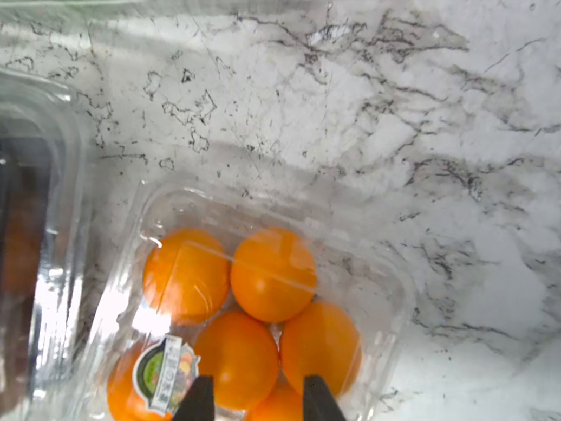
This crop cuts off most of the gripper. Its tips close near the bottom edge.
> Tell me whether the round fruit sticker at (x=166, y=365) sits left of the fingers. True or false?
true
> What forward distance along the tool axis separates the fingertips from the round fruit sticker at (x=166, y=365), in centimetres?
2.7
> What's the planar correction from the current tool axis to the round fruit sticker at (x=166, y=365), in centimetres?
left 3.4 and down 2.0
